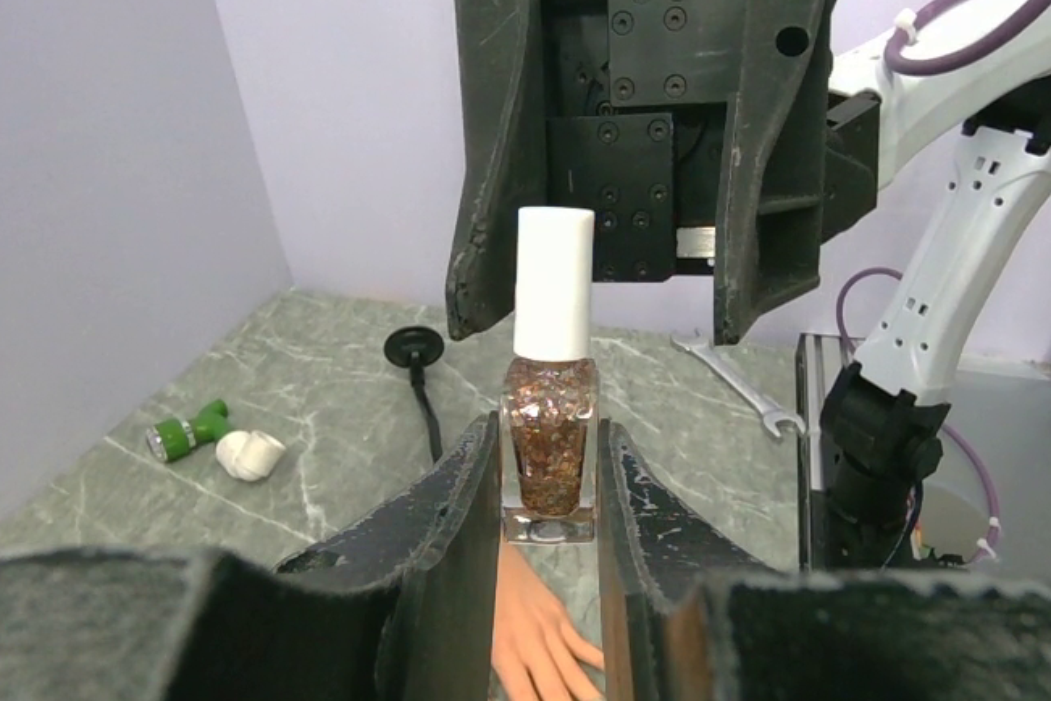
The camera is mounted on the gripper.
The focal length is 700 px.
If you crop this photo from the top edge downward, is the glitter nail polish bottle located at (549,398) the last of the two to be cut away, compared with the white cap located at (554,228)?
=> yes
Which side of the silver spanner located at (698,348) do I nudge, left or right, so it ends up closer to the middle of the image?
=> right
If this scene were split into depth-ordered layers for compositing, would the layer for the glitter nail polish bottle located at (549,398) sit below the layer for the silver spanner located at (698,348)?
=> no
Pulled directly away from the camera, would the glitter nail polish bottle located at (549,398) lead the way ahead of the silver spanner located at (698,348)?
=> no
